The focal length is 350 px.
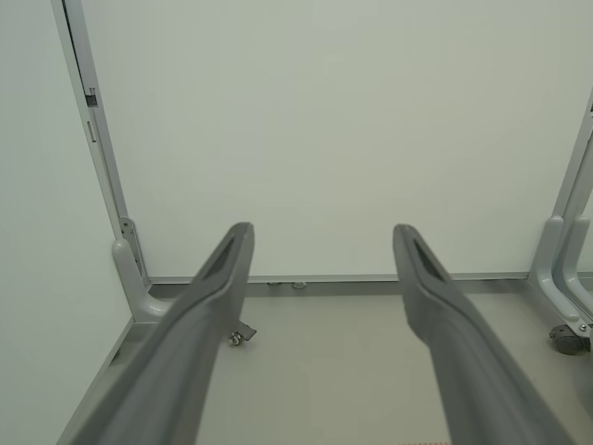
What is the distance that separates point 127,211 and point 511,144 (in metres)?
0.82

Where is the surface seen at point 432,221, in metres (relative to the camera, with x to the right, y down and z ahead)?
(0.306, -0.001, 0.768)

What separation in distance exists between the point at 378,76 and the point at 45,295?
631 mm

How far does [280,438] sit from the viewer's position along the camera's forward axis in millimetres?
582

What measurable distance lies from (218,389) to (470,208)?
64.2 centimetres

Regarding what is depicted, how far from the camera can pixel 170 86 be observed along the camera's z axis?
2.093ft

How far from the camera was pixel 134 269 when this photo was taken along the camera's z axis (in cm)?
67.6

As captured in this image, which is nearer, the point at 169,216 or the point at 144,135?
the point at 144,135

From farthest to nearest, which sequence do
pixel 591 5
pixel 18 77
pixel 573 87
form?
pixel 573 87, pixel 591 5, pixel 18 77

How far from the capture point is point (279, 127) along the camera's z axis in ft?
2.21

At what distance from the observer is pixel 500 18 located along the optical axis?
58.5 centimetres

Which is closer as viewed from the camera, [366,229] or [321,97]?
[321,97]

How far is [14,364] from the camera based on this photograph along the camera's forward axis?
1.377 ft

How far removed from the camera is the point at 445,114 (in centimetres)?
66.3

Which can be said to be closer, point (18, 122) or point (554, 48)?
point (18, 122)

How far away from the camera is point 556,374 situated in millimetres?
659

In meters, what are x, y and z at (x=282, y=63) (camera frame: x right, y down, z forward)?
(-0.023, -0.285, 0.621)

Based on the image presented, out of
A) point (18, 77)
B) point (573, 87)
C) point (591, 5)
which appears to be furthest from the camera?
point (573, 87)

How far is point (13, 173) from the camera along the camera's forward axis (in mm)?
417

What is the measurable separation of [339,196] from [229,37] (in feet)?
1.20

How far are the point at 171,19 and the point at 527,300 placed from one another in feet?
3.26

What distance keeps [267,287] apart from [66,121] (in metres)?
0.58

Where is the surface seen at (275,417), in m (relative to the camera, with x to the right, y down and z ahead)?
(-0.035, 0.343, 0.615)
